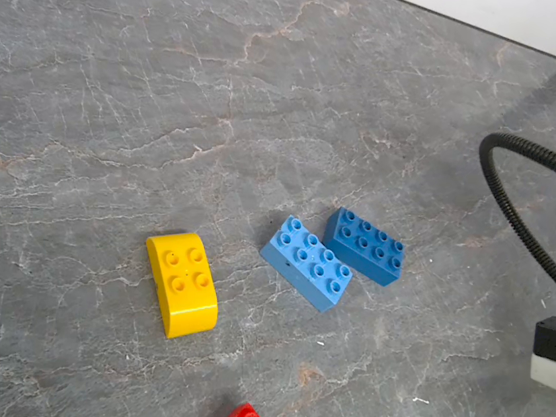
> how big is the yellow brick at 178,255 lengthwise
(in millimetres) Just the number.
60
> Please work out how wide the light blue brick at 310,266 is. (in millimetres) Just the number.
36
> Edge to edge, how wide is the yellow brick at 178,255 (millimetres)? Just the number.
34
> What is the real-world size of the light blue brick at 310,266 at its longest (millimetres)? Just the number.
63
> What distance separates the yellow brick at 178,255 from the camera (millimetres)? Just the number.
278
